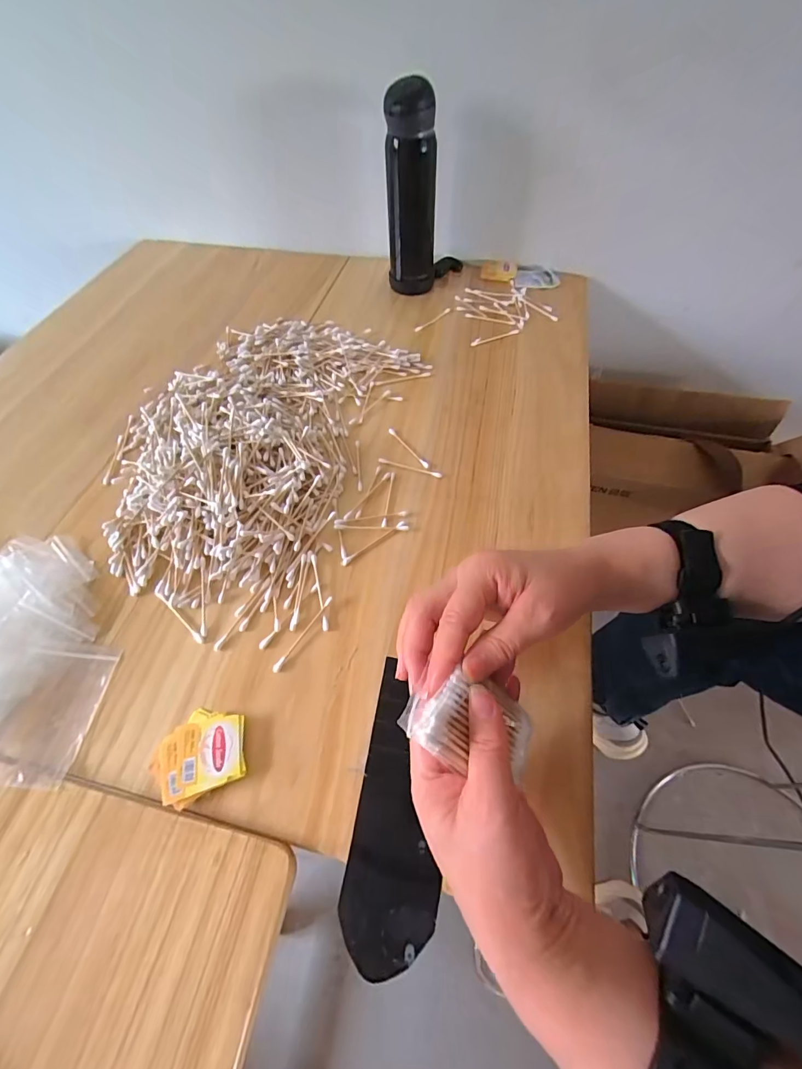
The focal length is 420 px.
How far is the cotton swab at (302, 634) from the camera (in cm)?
34.8
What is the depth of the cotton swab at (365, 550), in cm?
39.8
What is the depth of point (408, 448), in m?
0.459
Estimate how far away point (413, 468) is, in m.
0.443
